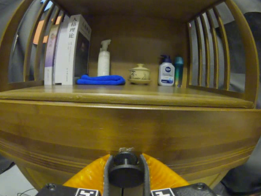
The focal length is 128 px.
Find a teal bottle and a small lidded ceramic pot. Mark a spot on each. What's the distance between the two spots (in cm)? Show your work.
Teal bottle: pixel (178, 69), depth ~ 46.7 cm
Small lidded ceramic pot: pixel (139, 73), depth ~ 41.5 cm
Difference in the image plane ~ 17.2 cm
Depth difference = 46.7 - 41.5 = 5.2 cm
Distance = sqrt(difference in the image plane**2 + depth difference**2) = sqrt(17.2**2 + 5.2**2) = 18.0 cm
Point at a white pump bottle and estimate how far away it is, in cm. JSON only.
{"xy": [103, 58], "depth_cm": 42.8}
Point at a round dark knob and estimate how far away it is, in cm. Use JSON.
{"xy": [125, 170], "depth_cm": 10.0}
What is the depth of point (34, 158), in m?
0.150
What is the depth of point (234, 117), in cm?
14.9
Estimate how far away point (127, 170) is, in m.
0.100
